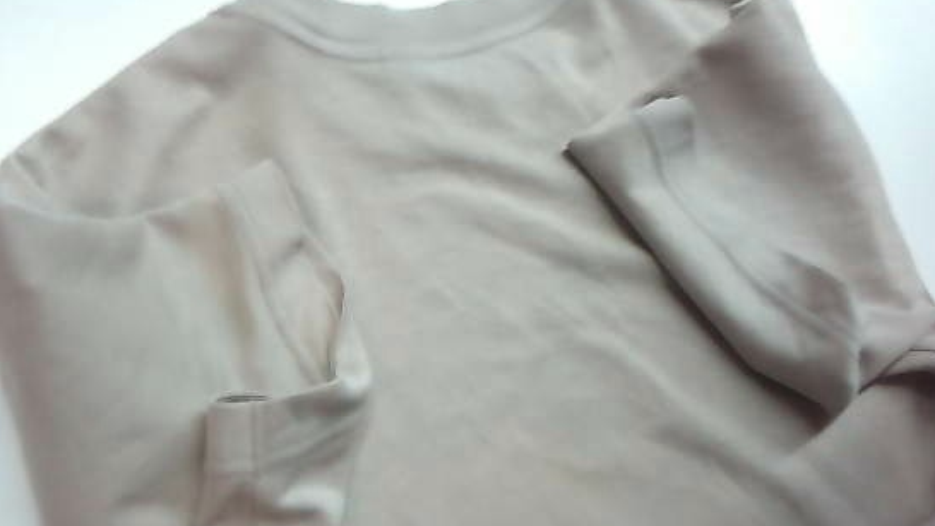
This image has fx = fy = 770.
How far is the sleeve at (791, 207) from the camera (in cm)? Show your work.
True size ≈ 20.2 cm
Edge pixels: (676, 68), (920, 364)
Apparent size = √((920 − 676)² + (364 − 68)²) = 384 px
Distance = focal length × true size / apparent size = 770 × 20.2 / 384 = 40.5 cm
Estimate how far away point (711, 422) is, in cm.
36.3
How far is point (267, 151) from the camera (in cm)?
31.6
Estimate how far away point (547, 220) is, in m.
0.356
